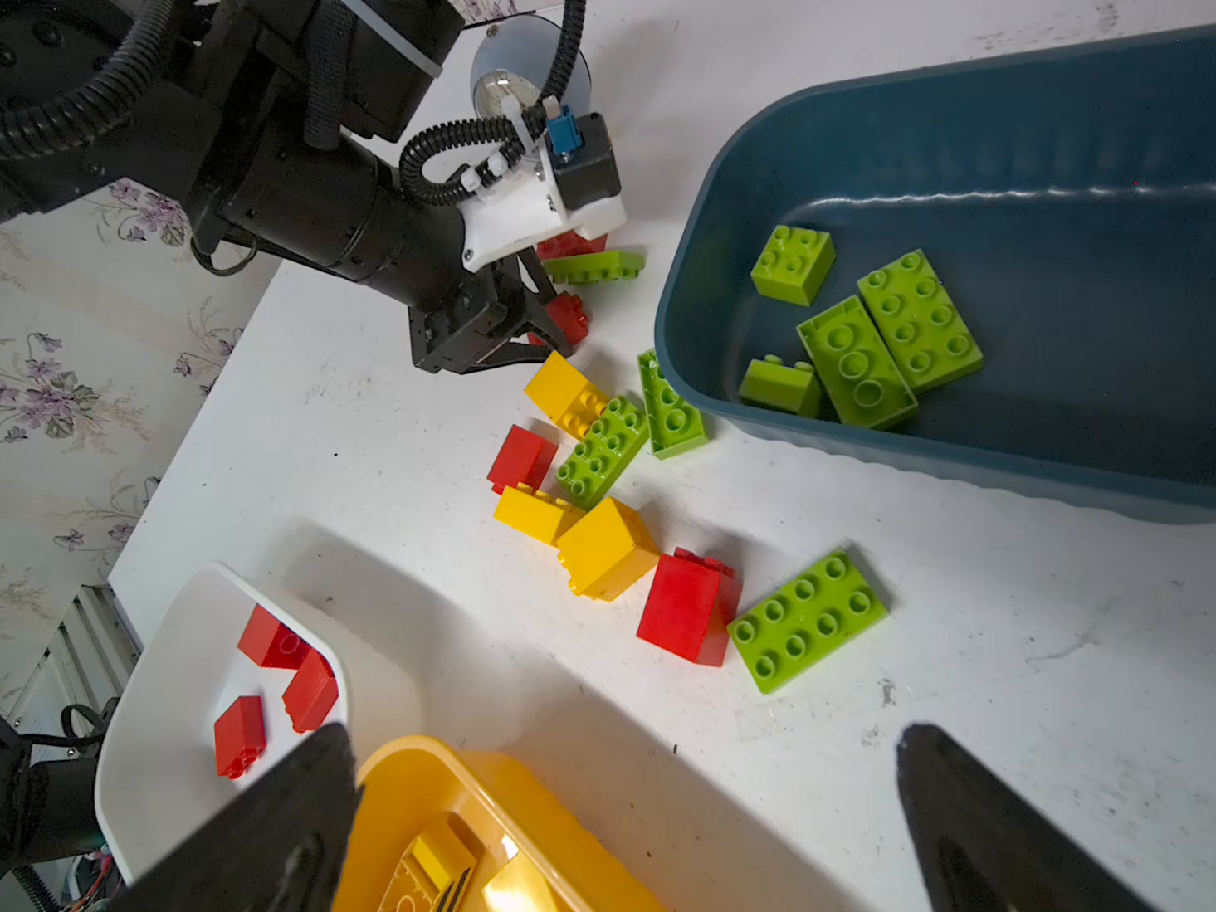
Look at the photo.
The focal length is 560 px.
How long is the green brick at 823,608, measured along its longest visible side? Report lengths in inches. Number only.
2.5

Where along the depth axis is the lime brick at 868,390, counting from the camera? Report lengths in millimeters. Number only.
264

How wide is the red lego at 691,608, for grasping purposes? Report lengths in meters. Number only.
0.039

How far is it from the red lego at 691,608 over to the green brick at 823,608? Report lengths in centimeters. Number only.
5.7

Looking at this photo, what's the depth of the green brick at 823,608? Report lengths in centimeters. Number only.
24.3

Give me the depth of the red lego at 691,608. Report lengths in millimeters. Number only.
249

